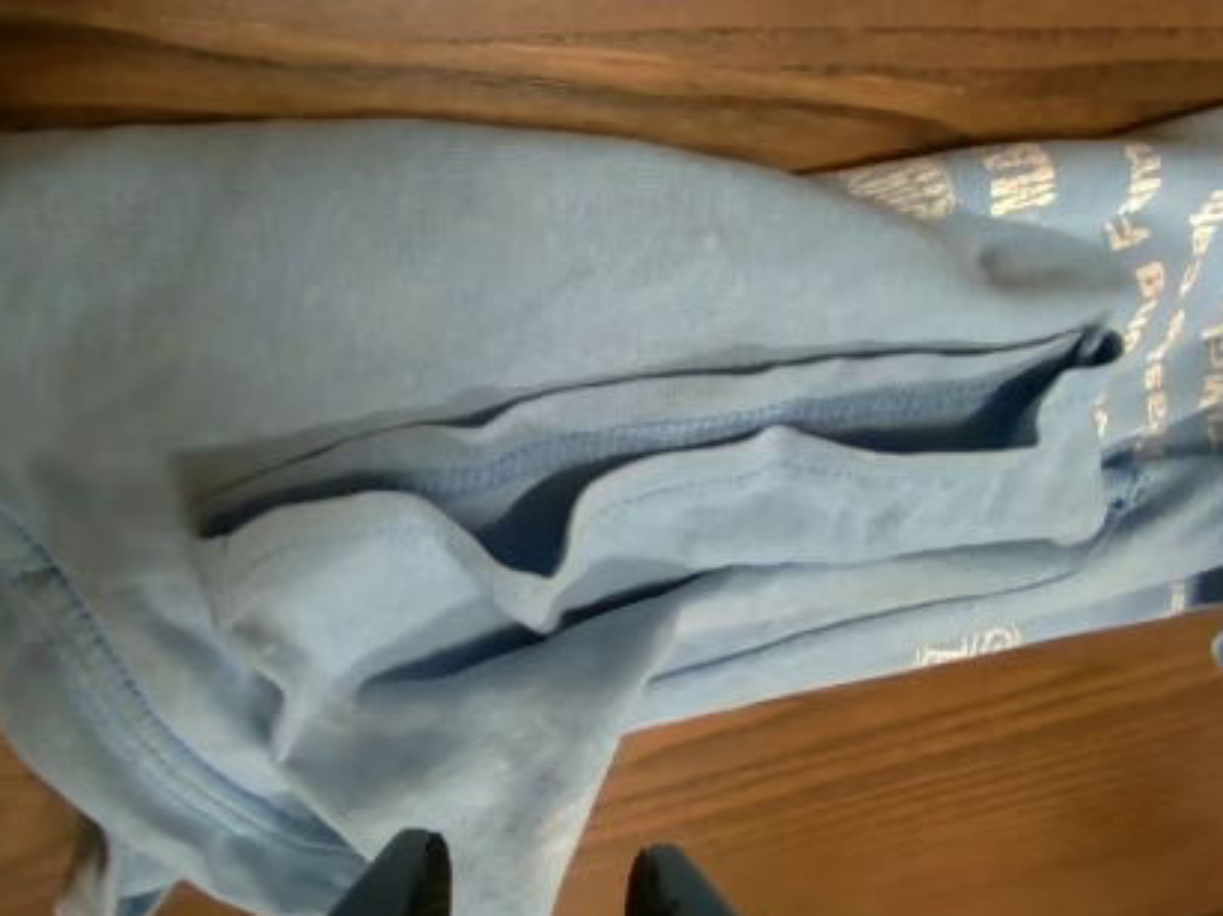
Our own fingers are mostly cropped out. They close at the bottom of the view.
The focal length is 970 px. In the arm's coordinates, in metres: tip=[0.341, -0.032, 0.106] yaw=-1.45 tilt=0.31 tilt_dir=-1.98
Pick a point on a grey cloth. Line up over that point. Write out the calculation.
Grey cloth: pixel (418, 450)
Going straight down, the gripper lands at: (399, 431)
Offset right in the picture ≈ 0.002 m
Offset up in the picture ≈ -0.004 m
Picture right, in the arm's axes = (cos(yaw), sin(yaw)) = (cos(-1.45), sin(-1.45)) = (0.121, -0.993)
Picture up, in the arm's axes = (-sin(yaw), cos(yaw)) = (0.993, 0.121)
Move = offset right × picture right + offset up × picture up = 0.002 × (0.121, -0.993) + (-0.004) × (0.993, 0.121) = (-0.004, -0.002) m
New position = tip + move = (0.341, -0.032) + (-0.004, -0.002) = (0.337, -0.034) m
Length of the move = √((-0.004)² + (-0.002)²) = 0.004 m
Lined up already (within 0.02 m)? 0.004 < 0.02, so yes
